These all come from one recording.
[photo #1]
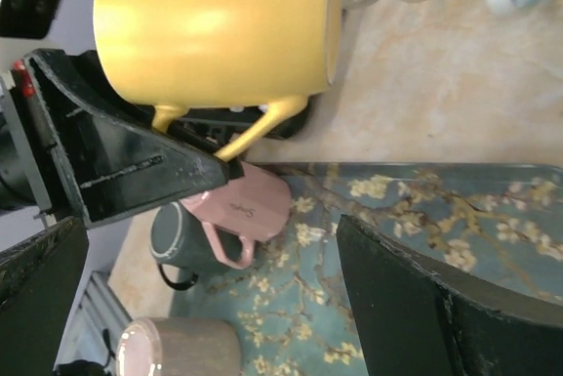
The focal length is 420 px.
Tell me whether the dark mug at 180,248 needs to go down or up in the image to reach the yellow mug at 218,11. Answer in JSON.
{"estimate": "up"}
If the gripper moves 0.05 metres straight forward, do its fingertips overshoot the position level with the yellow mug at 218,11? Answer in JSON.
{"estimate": false}
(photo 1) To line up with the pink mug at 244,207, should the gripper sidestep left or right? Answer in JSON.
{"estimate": "right"}
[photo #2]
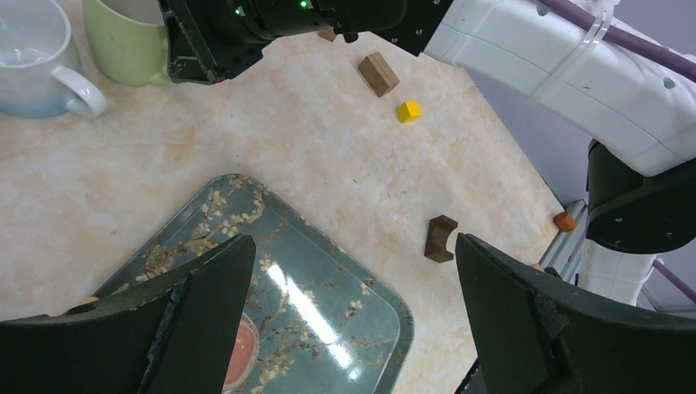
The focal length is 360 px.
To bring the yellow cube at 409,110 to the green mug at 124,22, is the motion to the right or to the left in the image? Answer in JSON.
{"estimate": "left"}
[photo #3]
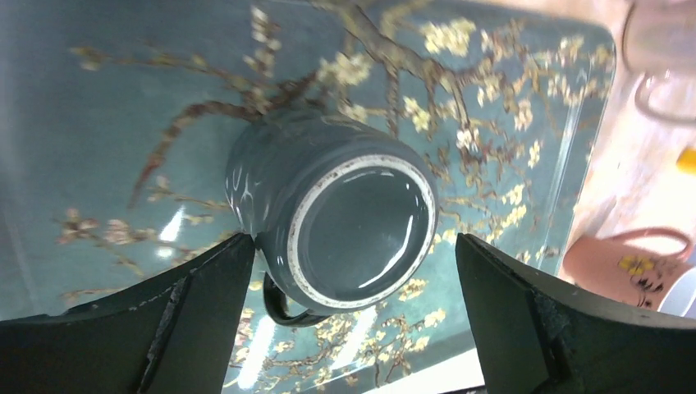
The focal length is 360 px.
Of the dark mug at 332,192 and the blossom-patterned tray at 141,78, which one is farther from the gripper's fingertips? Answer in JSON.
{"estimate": "blossom-patterned tray"}
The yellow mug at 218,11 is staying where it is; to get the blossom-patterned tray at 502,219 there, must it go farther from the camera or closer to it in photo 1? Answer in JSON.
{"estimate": "closer"}
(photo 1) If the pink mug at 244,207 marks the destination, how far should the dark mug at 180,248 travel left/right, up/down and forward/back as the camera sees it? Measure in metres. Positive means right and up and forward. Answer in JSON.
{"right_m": 0.07, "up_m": 0.05, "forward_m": -0.04}
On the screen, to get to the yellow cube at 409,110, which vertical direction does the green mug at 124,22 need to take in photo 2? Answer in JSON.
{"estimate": "down"}
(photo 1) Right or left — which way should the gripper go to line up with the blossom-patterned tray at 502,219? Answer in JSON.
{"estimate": "right"}
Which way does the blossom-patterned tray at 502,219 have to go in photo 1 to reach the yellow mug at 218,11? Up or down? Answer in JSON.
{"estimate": "up"}
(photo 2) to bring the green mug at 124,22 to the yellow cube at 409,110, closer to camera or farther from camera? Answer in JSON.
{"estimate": "farther"}
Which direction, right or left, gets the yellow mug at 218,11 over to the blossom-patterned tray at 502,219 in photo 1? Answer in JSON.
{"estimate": "right"}
